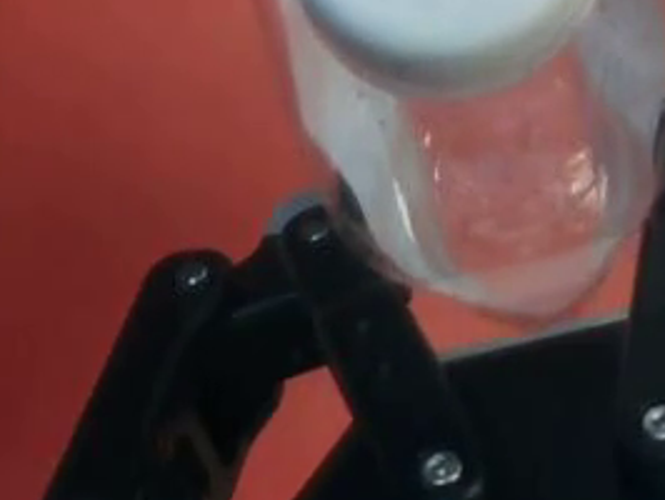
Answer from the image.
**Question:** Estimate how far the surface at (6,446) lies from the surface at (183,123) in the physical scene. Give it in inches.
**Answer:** Around 3.9in.

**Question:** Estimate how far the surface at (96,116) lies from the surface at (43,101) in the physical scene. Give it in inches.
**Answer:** Around 0.6in.

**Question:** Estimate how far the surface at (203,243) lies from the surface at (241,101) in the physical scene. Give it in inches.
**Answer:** Around 1.6in.

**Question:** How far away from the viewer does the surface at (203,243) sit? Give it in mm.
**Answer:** Around 414mm.

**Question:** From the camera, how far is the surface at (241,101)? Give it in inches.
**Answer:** Around 16.4in.

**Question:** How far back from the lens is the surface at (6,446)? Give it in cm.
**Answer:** Around 40.2cm.

